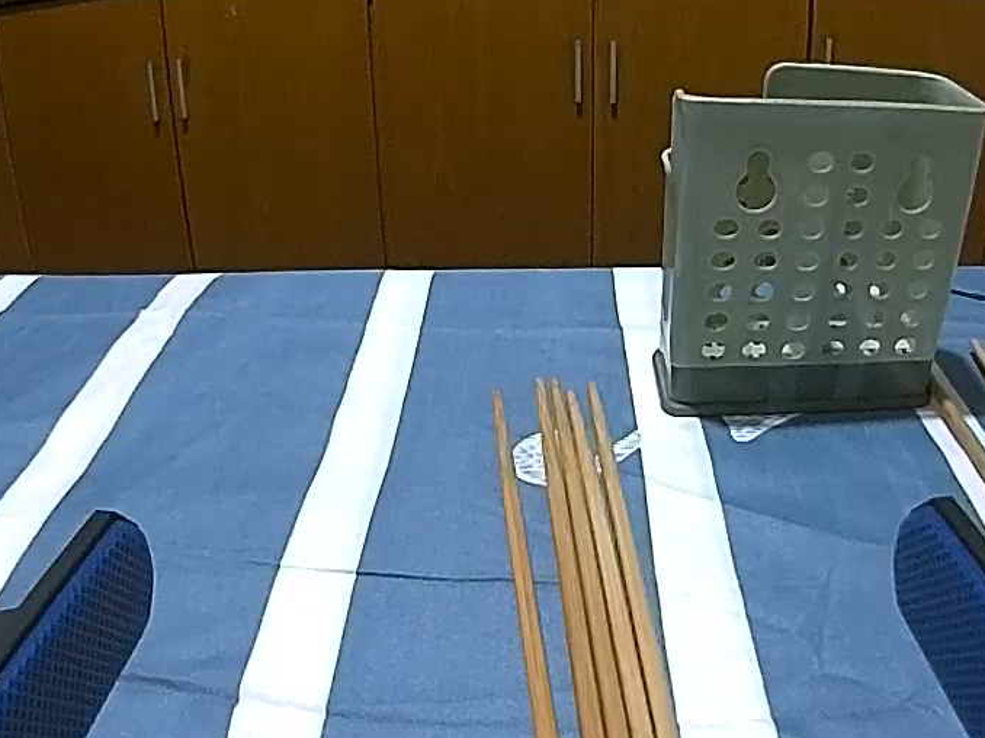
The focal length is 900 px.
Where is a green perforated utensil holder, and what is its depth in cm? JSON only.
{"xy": [814, 201], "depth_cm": 34.6}
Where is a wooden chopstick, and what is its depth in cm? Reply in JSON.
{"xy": [612, 483], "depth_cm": 33.6}
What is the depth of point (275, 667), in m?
0.254
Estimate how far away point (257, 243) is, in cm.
162.5
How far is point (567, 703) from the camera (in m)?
0.243
